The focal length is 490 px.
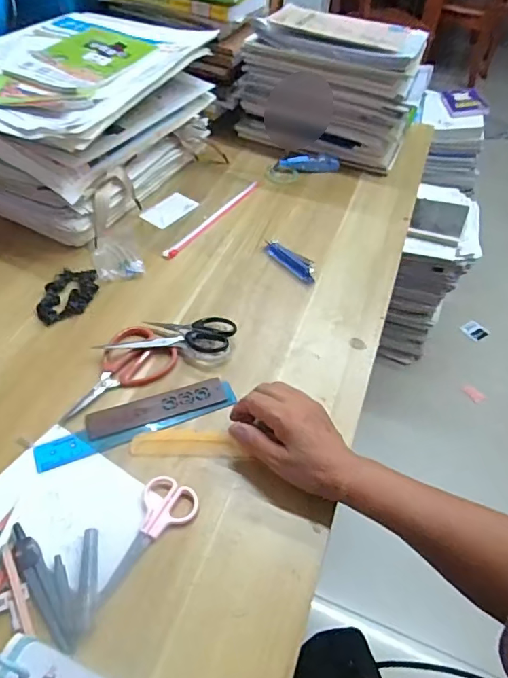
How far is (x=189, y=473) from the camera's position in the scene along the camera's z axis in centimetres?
47.2

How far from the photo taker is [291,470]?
1.438 feet

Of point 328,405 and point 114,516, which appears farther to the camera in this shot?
point 328,405

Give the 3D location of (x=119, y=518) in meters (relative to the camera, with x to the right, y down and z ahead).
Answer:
(-0.121, 0.161, 0.437)

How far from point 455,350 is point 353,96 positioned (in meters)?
1.452

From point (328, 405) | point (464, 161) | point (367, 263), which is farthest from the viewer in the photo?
point (464, 161)

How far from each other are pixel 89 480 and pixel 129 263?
1.026 ft

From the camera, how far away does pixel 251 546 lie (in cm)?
43.0

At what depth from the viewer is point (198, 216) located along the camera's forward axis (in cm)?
76.1

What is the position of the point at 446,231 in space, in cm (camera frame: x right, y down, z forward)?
(50.2, -28.0, 126.8)

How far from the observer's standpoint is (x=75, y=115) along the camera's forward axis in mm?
600

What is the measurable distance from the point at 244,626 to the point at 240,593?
0.024m

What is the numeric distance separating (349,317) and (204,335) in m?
0.190

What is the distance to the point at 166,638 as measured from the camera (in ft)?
1.249

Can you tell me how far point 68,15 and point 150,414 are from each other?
732 millimetres

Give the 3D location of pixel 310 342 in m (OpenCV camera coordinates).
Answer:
(0.069, 0.004, 0.599)

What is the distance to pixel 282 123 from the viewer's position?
86.8 cm

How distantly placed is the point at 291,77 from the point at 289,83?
1.0cm

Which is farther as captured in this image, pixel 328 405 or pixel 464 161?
pixel 464 161

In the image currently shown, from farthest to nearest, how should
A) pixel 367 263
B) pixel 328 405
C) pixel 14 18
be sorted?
pixel 14 18 > pixel 367 263 > pixel 328 405

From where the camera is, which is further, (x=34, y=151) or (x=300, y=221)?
(x=300, y=221)

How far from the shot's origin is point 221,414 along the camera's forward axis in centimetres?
51.5

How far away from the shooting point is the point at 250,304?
0.636m
